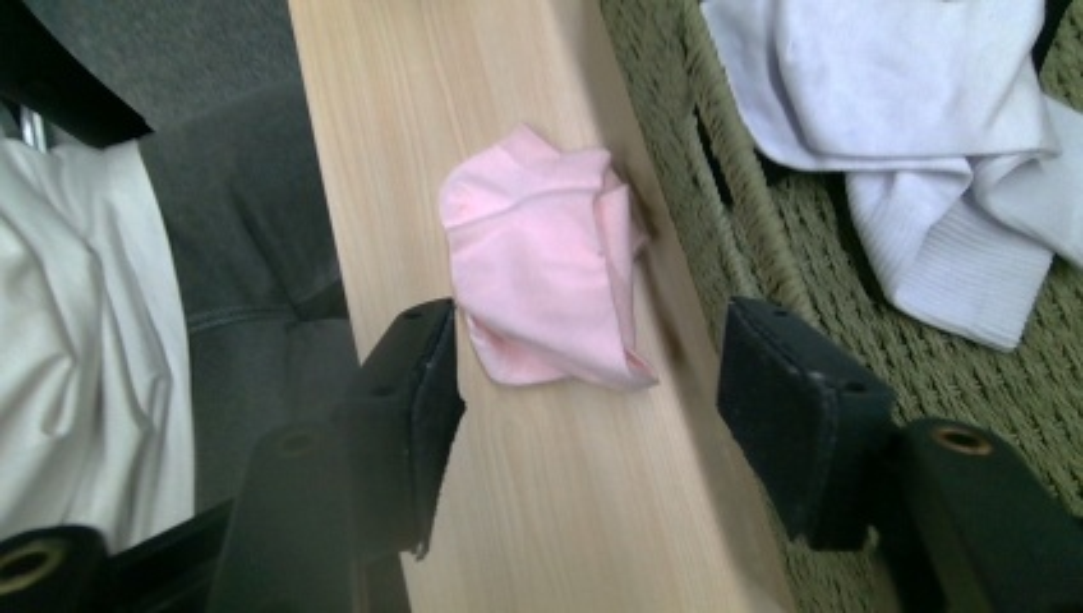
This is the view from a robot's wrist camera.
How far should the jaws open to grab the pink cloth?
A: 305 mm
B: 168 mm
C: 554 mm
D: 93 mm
D
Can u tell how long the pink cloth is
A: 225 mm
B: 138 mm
B
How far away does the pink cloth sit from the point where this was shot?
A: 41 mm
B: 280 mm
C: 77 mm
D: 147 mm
B
